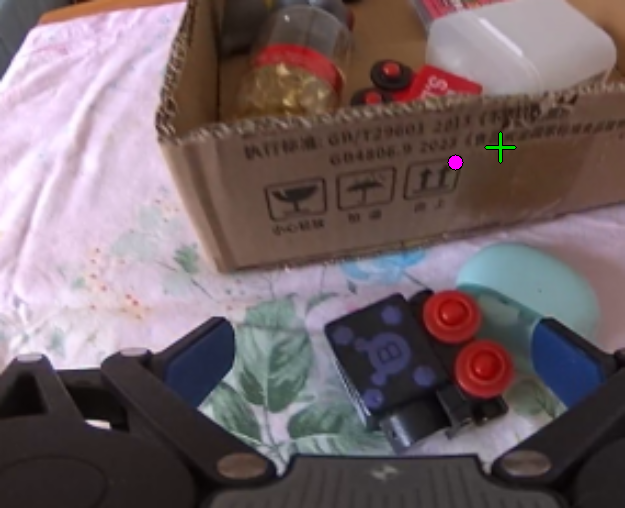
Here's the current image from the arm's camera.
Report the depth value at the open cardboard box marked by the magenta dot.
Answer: 158 millimeters
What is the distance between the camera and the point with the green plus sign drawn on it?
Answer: 155 millimeters
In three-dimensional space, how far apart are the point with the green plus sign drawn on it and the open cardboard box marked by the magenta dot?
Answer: 17 millimeters
